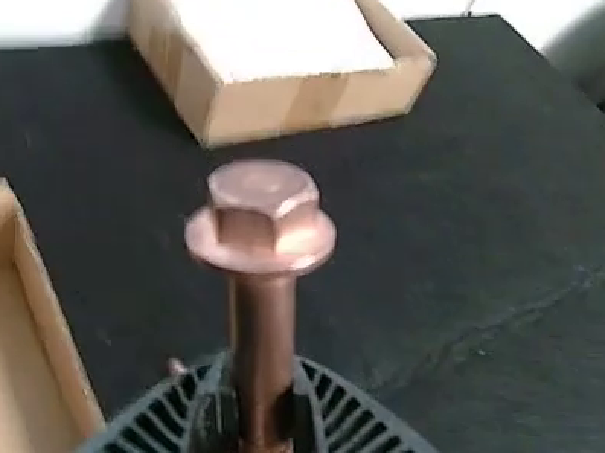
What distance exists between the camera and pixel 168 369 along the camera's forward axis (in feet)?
1.09

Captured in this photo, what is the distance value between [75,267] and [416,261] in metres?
0.21

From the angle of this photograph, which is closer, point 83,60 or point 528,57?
point 83,60

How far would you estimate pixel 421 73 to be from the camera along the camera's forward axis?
535 millimetres

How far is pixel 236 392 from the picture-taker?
0.11 metres

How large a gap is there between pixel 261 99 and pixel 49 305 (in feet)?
0.67

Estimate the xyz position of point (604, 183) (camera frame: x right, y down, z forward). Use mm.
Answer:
(259, -37, 595)

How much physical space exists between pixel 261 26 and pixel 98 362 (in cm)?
27.2

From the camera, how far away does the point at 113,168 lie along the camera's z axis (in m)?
0.41

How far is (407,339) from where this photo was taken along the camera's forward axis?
1.311 feet

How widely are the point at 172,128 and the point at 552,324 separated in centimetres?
27.8

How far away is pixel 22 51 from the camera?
44.9 centimetres

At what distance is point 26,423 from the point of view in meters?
0.29

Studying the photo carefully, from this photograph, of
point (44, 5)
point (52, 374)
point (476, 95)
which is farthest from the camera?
point (476, 95)

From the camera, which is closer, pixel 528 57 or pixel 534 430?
pixel 534 430

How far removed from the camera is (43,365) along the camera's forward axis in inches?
12.20

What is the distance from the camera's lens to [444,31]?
2.253ft

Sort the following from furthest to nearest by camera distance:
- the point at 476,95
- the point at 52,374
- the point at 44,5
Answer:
the point at 476,95 → the point at 44,5 → the point at 52,374

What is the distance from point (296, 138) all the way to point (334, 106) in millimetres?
37

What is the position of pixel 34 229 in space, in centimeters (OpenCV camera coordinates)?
(-13.8, 0.2, 35.9)

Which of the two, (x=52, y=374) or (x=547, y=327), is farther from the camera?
(x=547, y=327)

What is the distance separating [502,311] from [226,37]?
0.26 metres

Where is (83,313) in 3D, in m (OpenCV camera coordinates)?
(-0.106, 0.042, 0.336)
